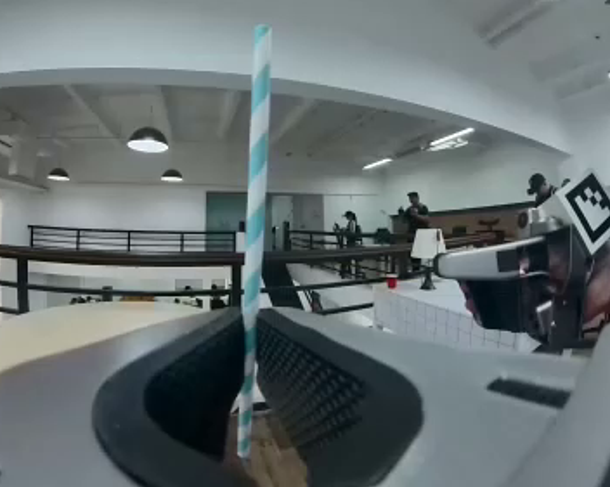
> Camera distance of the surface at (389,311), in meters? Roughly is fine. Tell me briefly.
Around 1.7 m.
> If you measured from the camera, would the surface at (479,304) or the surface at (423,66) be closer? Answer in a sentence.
The surface at (479,304) is closer.
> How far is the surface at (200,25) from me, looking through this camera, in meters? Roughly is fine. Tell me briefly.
Roughly 1.3 m from the viewpoint.
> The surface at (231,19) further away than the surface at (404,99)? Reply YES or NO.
NO.
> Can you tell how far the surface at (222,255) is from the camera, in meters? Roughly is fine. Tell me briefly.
1.5 m or so.
